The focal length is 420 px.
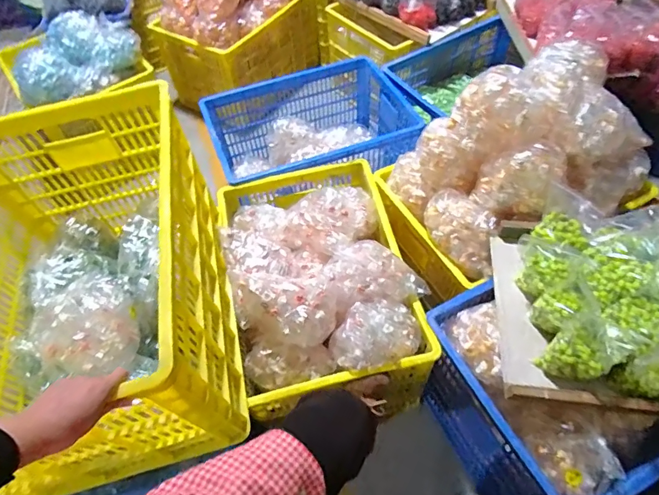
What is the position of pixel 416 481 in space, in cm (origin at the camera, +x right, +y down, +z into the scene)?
(23.7, 63.8, 114.7)

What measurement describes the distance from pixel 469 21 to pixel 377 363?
52.91 inches

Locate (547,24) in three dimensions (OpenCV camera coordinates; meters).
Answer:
(0.703, -0.720, 1.355)

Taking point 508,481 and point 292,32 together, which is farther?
point 292,32

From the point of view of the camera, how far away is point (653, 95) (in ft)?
4.649

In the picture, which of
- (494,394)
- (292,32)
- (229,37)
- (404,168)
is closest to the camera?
(494,394)

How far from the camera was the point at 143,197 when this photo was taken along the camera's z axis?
104.6 centimetres

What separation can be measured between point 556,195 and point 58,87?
5.185 feet

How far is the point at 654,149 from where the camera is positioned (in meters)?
1.496

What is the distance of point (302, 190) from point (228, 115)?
1.517ft

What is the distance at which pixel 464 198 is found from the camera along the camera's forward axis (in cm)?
102.0

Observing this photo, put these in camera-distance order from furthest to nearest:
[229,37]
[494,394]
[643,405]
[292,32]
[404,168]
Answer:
[292,32], [229,37], [404,168], [494,394], [643,405]

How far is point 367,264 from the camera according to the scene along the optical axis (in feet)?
3.151

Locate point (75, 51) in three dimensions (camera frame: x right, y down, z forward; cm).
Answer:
(-91.6, -70.6, 151.8)

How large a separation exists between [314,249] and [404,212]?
28.5 centimetres

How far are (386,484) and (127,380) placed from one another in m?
0.836

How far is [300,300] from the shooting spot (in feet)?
2.853

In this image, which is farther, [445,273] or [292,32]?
[292,32]

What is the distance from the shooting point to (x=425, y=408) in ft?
3.866

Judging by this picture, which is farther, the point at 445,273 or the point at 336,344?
the point at 445,273

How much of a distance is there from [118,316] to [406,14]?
1375 mm

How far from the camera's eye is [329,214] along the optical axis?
1064 millimetres

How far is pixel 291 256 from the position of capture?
41.82 inches
